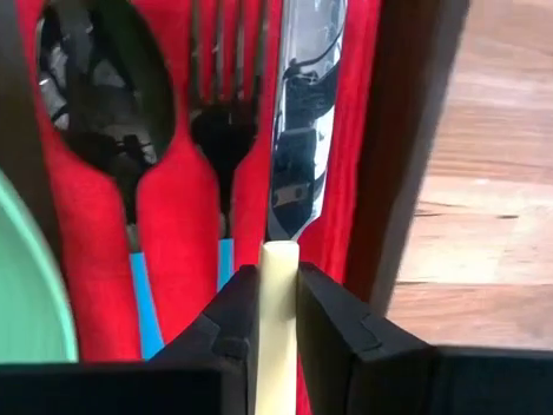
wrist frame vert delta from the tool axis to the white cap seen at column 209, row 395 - Not in the image
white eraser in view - N
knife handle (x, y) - column 278, row 336
